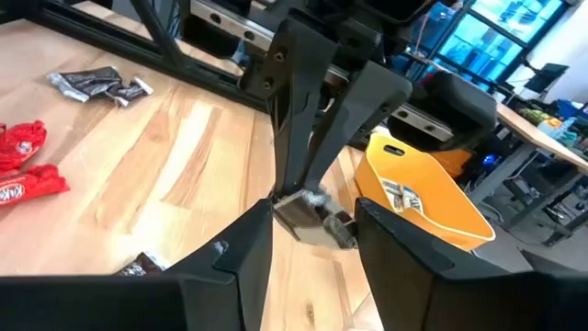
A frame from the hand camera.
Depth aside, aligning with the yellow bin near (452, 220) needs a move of twenty-three centimetres right and eighteen centimetres down.
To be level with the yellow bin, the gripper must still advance thirty centimetres.
